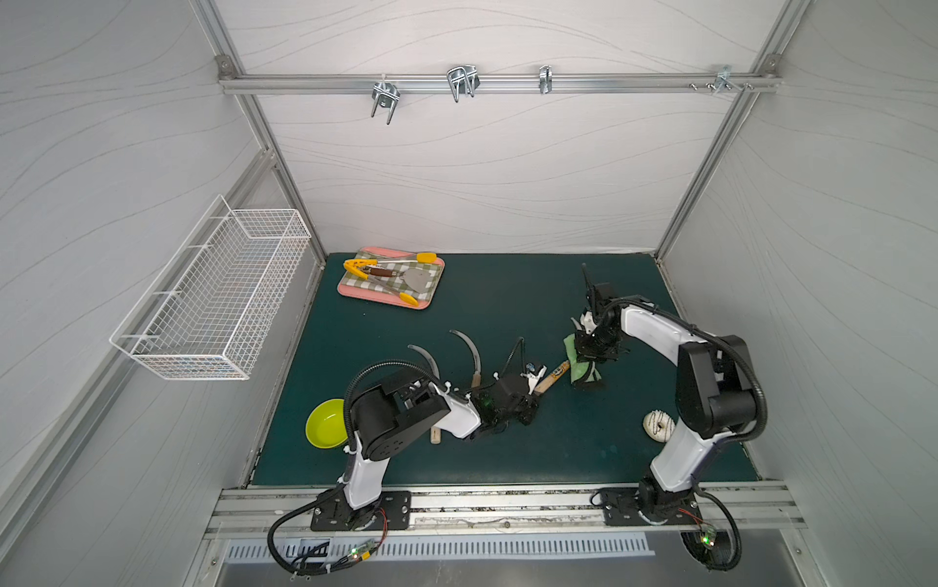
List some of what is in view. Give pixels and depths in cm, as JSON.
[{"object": "yellow-tipped steel tongs", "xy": [428, 258], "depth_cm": 121.1}, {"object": "pink plastic tray", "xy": [408, 278], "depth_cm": 114.5}, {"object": "green checkered cloth", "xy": [384, 271], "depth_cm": 116.5}, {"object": "white frosted donut", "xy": [656, 423], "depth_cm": 84.7}, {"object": "wooden-handled steel spatula", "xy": [418, 280], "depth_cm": 115.2}]
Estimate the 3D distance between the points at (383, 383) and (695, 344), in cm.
46.1
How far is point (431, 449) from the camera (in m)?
0.826
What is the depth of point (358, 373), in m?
0.492
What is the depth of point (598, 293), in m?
0.800
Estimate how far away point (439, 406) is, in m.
0.509
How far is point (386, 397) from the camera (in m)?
0.519
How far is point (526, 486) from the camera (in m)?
0.790
